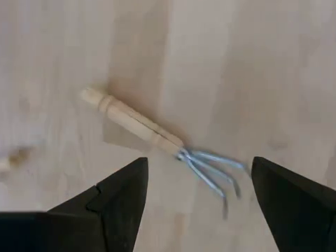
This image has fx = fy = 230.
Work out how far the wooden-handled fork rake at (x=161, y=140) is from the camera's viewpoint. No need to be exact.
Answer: Around 19cm
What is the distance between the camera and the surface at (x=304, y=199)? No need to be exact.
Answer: Around 7cm
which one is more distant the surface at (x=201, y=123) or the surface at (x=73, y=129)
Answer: The surface at (x=73, y=129)
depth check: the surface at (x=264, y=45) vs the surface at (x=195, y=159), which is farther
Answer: The surface at (x=195, y=159)
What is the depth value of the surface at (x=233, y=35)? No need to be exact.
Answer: Around 17cm
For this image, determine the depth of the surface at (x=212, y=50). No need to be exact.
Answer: Around 17cm
